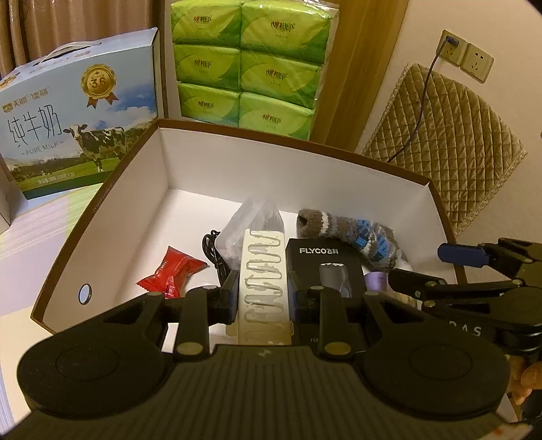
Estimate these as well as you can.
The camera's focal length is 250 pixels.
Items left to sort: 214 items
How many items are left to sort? 214 items
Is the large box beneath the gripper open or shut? The large box is open at the top.
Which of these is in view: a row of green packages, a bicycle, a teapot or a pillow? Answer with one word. Packages
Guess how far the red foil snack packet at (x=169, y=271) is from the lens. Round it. Estimated at 9 inches.
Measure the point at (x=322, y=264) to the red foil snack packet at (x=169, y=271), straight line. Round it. About 6 inches.
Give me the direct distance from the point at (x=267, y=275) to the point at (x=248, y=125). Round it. The distance is about 15 inches.
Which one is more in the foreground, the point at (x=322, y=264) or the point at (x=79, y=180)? The point at (x=322, y=264) sits closer.
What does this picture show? A black gripper reaches over an open white-lined box holding assorted items, with stacked green packages and a printed box behind it.
